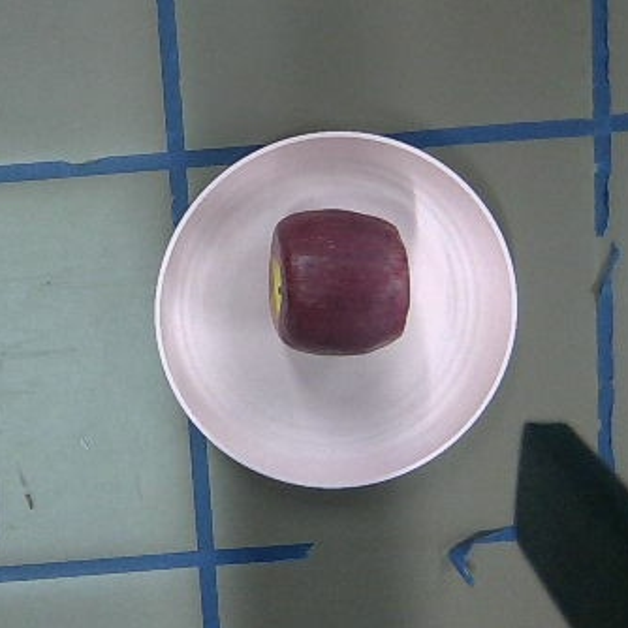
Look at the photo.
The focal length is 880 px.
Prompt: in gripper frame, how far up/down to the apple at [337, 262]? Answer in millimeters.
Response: 29 mm down.

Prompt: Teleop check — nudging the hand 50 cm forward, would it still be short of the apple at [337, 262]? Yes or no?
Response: No.

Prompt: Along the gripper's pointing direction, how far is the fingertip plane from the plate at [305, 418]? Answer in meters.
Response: 0.325 m.

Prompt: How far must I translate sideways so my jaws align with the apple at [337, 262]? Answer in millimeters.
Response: 54 mm right.

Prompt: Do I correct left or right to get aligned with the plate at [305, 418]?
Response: Right.

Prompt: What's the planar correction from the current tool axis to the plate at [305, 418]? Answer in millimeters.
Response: 48 mm right; 135 mm down.

